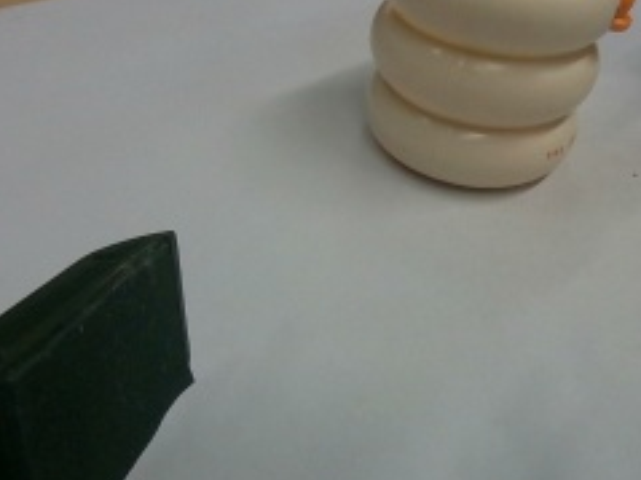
(1) So which is further, point (44, 73) or the holder at (492, 60)?
Solution: Point (44, 73), it's more distant.
(2) Depth to point (366, 331), please. [m]
Solution: It's roughly 0.202 meters from the lens.
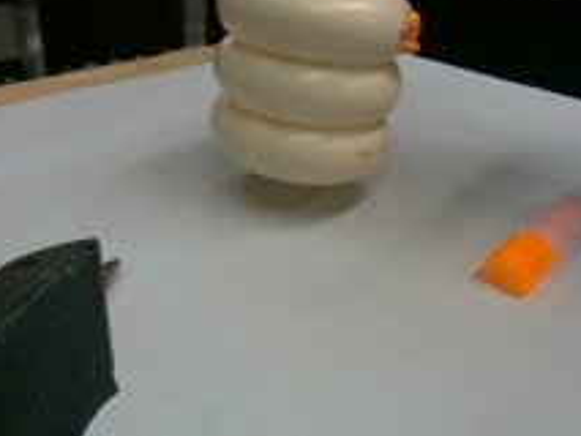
(3) So which is further, point (175, 107) or point (527, 404)?
Solution: Point (175, 107), it's more distant.
(4) Depth to point (173, 426), please. [m]
Solution: It's roughly 0.205 meters from the lens.
